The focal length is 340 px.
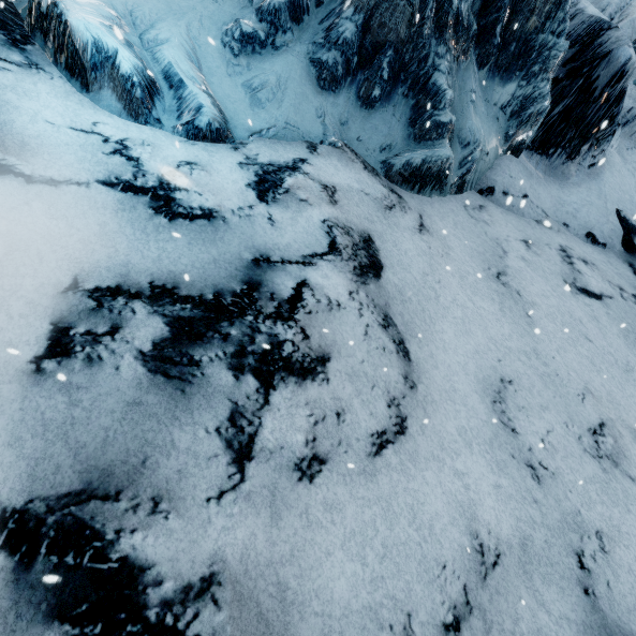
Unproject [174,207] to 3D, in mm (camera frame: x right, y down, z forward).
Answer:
(-1815, -1402, 4295)

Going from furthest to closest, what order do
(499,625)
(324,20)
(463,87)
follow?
(463,87) > (324,20) > (499,625)

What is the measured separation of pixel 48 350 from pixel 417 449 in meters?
3.65

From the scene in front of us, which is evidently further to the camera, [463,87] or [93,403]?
[463,87]

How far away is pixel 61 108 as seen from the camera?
180 inches

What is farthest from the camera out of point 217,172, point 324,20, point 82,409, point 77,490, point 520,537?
point 324,20

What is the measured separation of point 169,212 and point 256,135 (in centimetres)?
249

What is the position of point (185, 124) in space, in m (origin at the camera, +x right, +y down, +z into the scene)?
(-1.98, -2.88, 5.02)

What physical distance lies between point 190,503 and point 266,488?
584mm

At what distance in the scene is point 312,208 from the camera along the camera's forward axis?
16.3 feet

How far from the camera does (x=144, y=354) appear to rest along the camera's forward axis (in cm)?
315

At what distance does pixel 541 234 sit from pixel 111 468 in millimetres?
9321

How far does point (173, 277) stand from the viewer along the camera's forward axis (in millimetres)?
3750

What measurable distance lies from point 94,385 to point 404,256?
448cm

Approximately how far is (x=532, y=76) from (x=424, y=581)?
10.1 metres

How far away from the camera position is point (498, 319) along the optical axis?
18.6ft

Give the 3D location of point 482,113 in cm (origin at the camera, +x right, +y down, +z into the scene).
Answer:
(375, -470, 773)

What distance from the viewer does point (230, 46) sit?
5847 mm

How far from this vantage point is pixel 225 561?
2492 mm

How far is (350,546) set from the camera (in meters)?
2.89

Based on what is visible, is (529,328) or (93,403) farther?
(529,328)

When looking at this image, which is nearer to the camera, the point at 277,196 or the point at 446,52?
the point at 277,196

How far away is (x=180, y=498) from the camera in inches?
103
